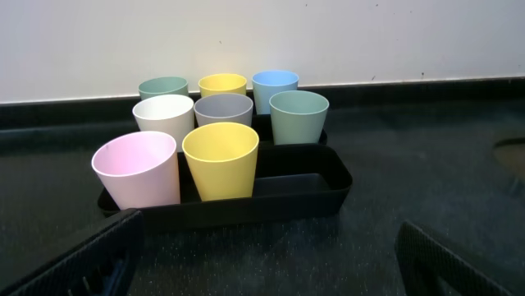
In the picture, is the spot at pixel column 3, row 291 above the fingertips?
No
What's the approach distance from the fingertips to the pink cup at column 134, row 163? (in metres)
About 0.158 m
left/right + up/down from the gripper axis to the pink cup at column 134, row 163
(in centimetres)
13.7 cm left, 6.1 cm down
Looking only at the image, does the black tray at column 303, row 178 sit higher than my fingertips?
Yes
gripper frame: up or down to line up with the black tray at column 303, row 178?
Down
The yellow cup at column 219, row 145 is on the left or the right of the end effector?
Left
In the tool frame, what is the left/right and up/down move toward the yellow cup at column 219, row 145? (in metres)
0.054 m left, 0.053 m down
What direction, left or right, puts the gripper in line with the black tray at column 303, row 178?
Right
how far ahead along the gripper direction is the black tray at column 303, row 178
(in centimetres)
About 22.1 cm
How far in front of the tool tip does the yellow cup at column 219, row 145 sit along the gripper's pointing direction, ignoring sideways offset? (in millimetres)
About 191 mm
